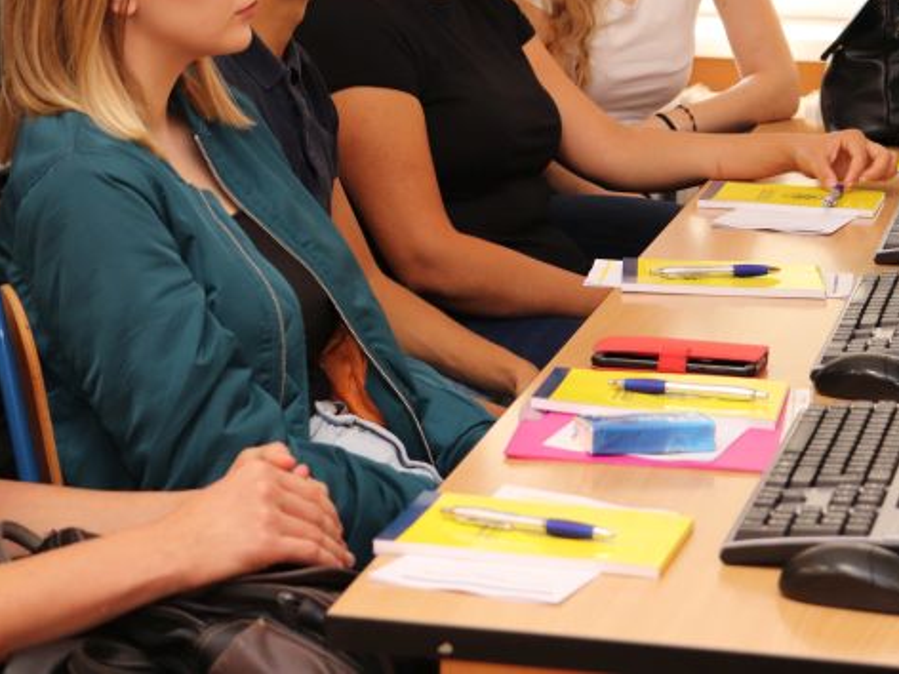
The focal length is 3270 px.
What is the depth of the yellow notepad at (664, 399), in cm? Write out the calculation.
Edges: (537, 388), (786, 403)
Actual size ≈ 23.2 cm
Size in pixels = √((786 − 537)² + (403 − 388)²) = 249 px
Distance from the camera = focal length × actual size ÷ size in pixels = 3270 × 23.2 ÷ 249 = 304.7 cm
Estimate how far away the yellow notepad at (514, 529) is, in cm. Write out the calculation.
Edges: (396, 519), (683, 545)
Actual size ≈ 23.5 cm
Size in pixels = √((683 − 396)² + (545 − 519)²) = 288 px
Distance from the camera = focal length × actual size ÷ size in pixels = 3270 × 23.5 ÷ 288 = 266.8 cm
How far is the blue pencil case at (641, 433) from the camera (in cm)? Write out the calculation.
Edges: (590, 436), (716, 434)
Actual size ≈ 11.2 cm
Size in pixels = √((716 − 590)² + (436 − 434)²) = 126 px
Distance from the camera = focal length × actual size ÷ size in pixels = 3270 × 11.2 ÷ 126 = 290.7 cm
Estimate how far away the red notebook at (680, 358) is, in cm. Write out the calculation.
Edges: (593, 351), (768, 361)
Actual size ≈ 16.9 cm
Size in pixels = √((768 − 593)² + (361 − 351)²) = 175 px
Distance from the camera = focal length × actual size ÷ size in pixels = 3270 × 16.9 ÷ 175 = 315.8 cm
